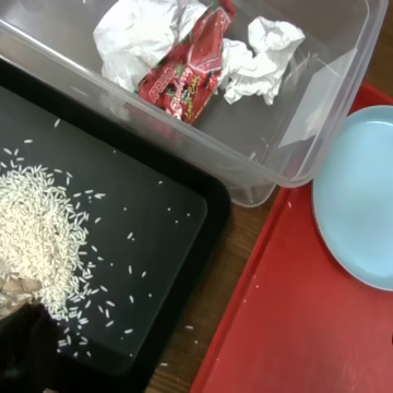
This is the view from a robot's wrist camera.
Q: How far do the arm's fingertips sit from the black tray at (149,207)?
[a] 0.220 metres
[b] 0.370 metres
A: a
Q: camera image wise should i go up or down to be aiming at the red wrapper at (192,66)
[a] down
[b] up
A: b
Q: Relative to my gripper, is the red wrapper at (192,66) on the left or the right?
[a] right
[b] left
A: b
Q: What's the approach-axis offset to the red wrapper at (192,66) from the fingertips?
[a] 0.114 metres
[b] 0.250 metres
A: b
